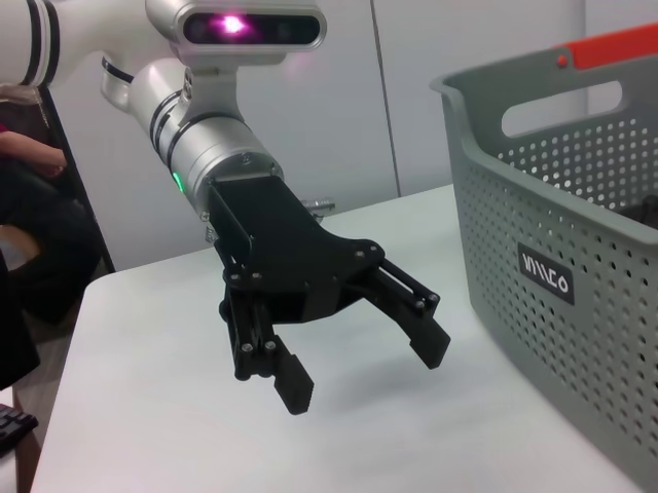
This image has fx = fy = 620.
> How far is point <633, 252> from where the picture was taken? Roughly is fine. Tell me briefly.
The scene depth at point <633, 252> is 11 inches.
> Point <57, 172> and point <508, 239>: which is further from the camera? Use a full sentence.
Of point <57, 172> and point <508, 239>, the more distant from the viewpoint is point <57, 172>.
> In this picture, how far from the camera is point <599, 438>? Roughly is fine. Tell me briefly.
From the lens, point <599, 438> is about 14 inches away.
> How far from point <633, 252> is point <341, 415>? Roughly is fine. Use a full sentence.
The real-world distance between point <341, 415> and point <633, 252> is approximately 9 inches.
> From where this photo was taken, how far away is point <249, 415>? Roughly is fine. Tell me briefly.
The distance from the camera to point <249, 415> is 18 inches.
